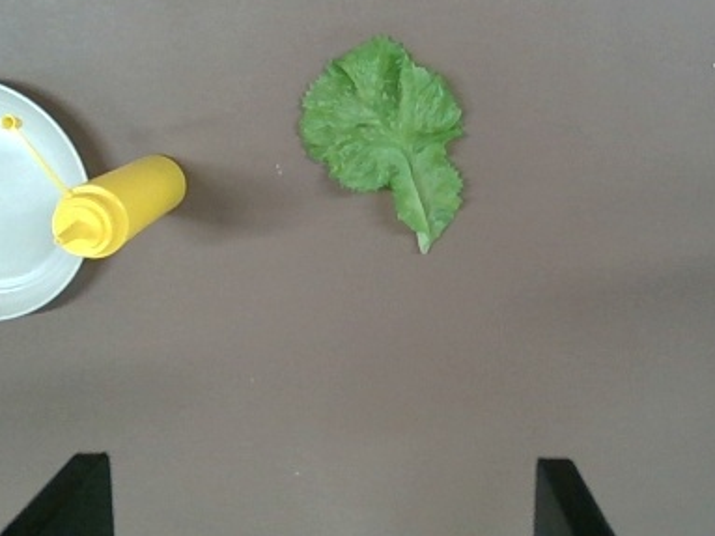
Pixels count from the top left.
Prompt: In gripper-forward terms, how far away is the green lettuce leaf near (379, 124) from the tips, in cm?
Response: roughly 40.8 centimeters

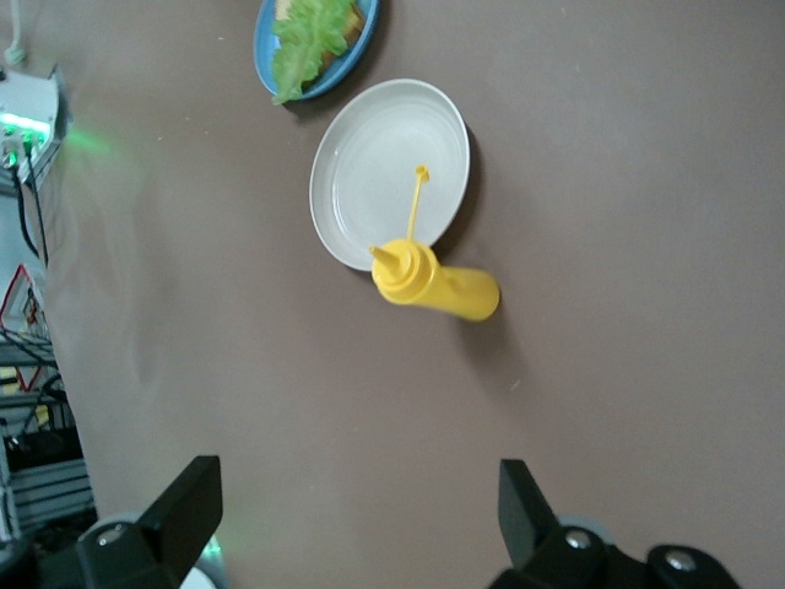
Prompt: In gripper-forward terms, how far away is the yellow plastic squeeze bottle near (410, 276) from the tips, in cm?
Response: roughly 18.1 centimeters

